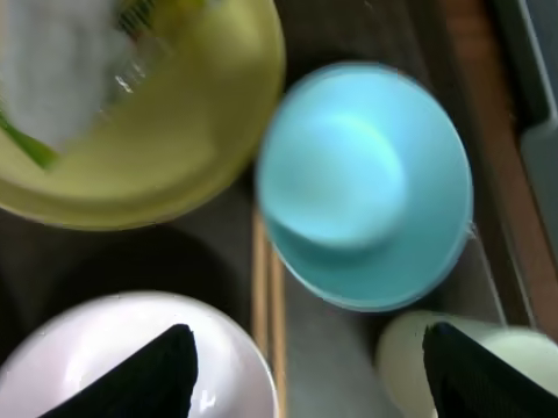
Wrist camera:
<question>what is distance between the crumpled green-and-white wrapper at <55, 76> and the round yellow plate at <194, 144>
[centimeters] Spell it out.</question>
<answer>Seven centimetres.</answer>
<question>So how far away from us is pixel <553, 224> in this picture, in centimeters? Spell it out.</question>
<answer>Twenty-five centimetres.</answer>
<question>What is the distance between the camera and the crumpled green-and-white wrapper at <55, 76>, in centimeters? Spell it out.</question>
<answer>Seventeen centimetres.</answer>
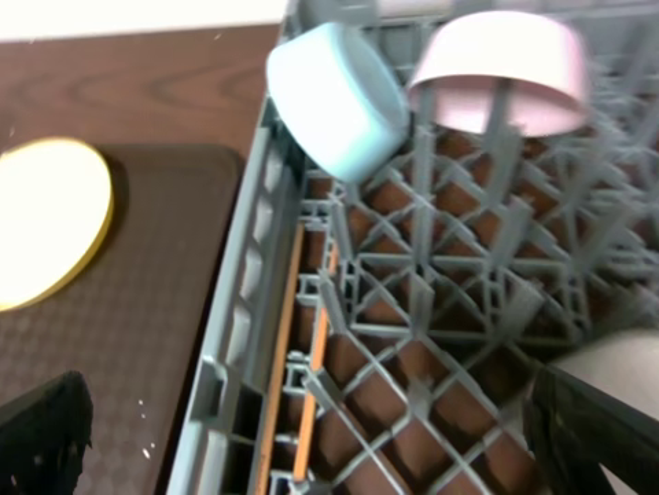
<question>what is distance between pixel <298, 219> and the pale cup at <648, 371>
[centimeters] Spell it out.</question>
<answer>Twenty-four centimetres.</answer>
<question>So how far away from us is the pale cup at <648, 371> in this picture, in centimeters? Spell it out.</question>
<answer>Nineteen centimetres.</answer>
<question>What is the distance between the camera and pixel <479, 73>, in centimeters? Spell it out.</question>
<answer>Twenty-six centimetres.</answer>
